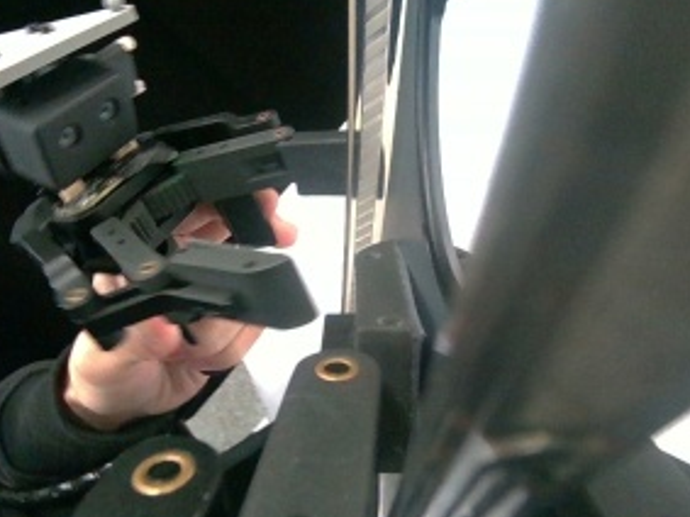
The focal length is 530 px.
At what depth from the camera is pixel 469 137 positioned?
354 mm

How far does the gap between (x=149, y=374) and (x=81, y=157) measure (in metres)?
0.10

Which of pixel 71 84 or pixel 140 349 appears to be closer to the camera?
pixel 71 84

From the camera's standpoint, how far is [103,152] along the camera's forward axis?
0.632ft

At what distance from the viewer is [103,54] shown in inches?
7.22

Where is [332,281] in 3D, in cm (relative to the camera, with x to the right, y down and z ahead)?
(-0.8, 1.6, 37.1)

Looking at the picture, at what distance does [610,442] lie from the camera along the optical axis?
59 millimetres

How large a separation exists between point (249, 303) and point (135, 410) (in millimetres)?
131

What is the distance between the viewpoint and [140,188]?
200mm

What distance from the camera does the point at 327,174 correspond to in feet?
0.70

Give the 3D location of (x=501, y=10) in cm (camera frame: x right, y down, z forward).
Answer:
(12.3, -19.5, 41.2)

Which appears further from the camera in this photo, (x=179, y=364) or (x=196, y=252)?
(x=179, y=364)

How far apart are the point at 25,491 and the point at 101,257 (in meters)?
0.21

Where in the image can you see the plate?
(637, 213)

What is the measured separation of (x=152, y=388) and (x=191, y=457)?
0.20 metres

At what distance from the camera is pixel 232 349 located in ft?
0.79

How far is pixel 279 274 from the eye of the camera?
15.8cm

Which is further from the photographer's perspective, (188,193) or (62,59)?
(188,193)
